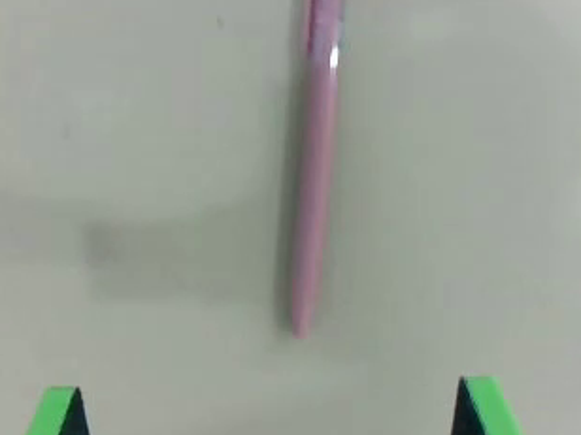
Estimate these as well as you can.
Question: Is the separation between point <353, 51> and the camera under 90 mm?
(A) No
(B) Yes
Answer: A

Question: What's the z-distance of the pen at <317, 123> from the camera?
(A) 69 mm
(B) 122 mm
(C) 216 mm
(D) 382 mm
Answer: C

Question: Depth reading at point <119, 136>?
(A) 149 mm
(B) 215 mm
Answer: B

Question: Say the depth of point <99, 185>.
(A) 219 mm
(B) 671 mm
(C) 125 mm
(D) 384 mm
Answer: A

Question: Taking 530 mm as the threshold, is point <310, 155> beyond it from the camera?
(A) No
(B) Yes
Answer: A

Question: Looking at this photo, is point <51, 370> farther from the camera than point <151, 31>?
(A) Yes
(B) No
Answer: A

